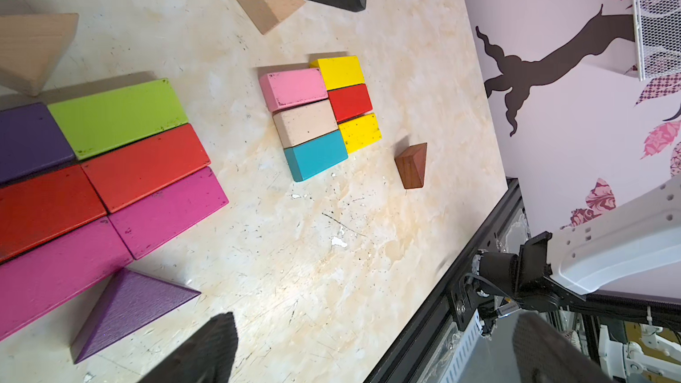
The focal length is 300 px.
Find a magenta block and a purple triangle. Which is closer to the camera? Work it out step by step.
Magenta block: at (171, 210), depth ≈ 18.7 cm
Purple triangle: at (138, 297), depth ≈ 15.9 cm
Comparison: 15.9 < 18.7
Closer: purple triangle
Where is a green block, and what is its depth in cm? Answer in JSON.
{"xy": [103, 121], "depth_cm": 16.8}
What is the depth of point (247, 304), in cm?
22.9
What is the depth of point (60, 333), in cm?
15.6
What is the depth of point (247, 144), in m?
0.244
